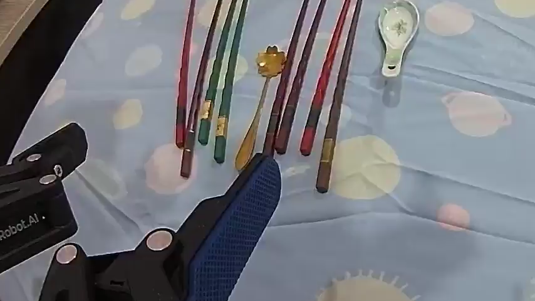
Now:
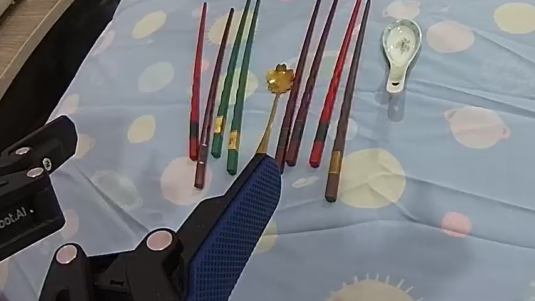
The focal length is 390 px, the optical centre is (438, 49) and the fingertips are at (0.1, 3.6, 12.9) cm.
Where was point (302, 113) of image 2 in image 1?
[293, 97]
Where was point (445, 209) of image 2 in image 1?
[442, 200]
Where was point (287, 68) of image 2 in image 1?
[278, 50]
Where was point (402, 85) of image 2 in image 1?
[398, 69]
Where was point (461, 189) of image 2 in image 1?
[459, 179]
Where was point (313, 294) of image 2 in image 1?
[302, 291]
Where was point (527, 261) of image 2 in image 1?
[528, 256]
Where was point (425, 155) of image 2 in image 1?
[422, 142]
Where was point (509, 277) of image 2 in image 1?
[509, 274]
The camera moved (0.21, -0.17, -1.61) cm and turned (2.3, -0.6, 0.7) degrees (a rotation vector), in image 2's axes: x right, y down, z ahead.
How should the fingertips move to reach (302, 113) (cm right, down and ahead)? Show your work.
In image 1: (293, 97)
Lens distortion: small
Without the rotation = (293, 97) rotated by (-2.3, 0.6, -0.7) degrees = (297, 115)
Shift in x = 297 − 302 = -5 px, too small to triangulate
Depth ≈ 30.5 cm
Right of the camera ≈ -11.3 cm
Down from the camera ≈ 5.3 cm
Offset = (right, down, depth) − fingertips = (-11.3, 5.3, 30.5) − (0.1, 3.6, 12.9) = (-11.4, 1.7, 17.6) cm
Between the fingers? no
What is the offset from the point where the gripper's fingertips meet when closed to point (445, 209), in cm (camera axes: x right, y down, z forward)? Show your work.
In image 1: (442, 200)
Lens distortion: small
Without the rotation = (442, 200) rotated by (-2.3, 0.6, -0.7) degrees = (448, 218)
Shift in y = 218 − 209 = 9 px, too small to triangulate
Depth ≈ 25.1 cm
Right of the camera ≈ 0.4 cm
Down from the camera ≈ 10.9 cm
Offset = (right, down, depth) − fingertips = (0.4, 10.9, 25.1) − (0.1, 3.6, 12.9) = (0.3, 7.3, 12.2) cm
Between the fingers? no
